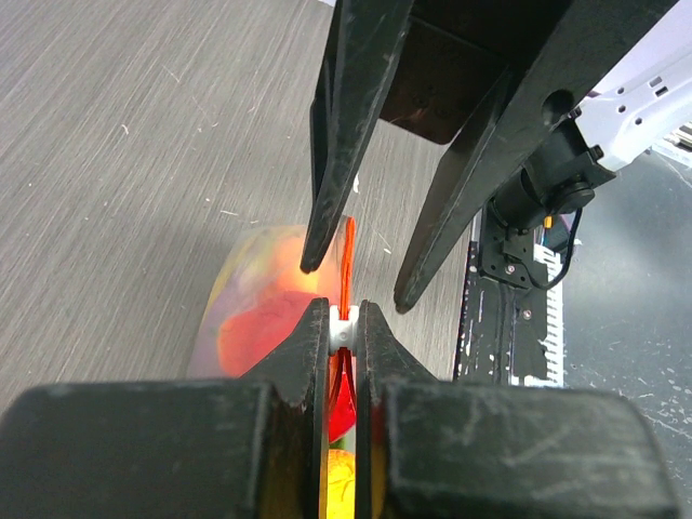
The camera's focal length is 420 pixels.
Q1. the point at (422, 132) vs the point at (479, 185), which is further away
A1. the point at (422, 132)

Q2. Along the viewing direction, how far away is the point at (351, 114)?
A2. 12.3 cm

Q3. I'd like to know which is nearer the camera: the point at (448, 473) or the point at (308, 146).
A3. the point at (448, 473)

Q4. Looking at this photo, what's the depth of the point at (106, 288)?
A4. 36.2 cm

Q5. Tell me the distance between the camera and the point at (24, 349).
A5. 32.5 cm

